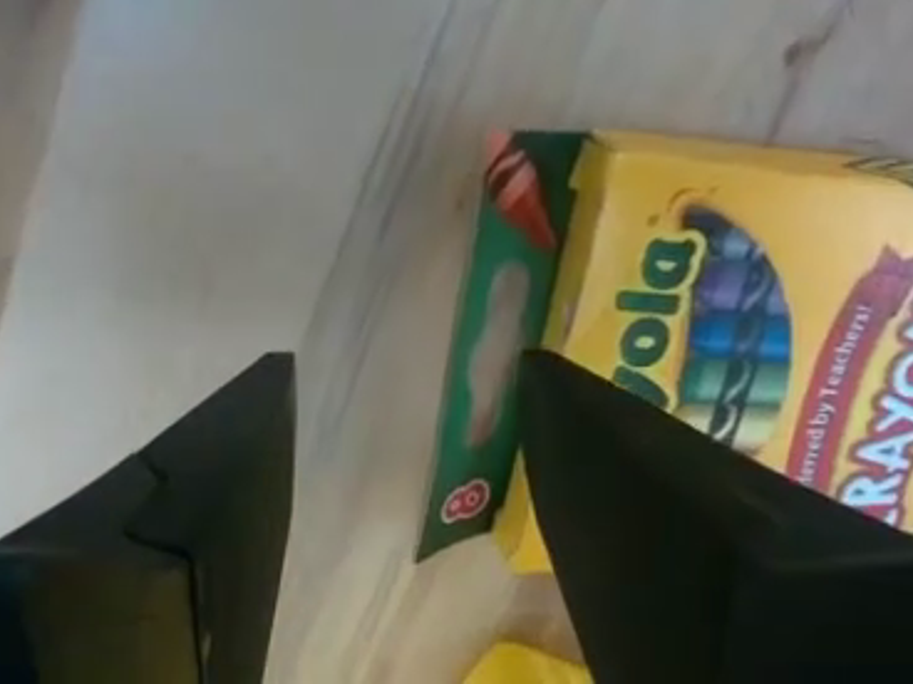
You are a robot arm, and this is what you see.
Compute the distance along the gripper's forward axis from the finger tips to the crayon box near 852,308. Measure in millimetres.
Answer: 14 mm
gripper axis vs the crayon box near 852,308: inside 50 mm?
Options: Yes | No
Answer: No
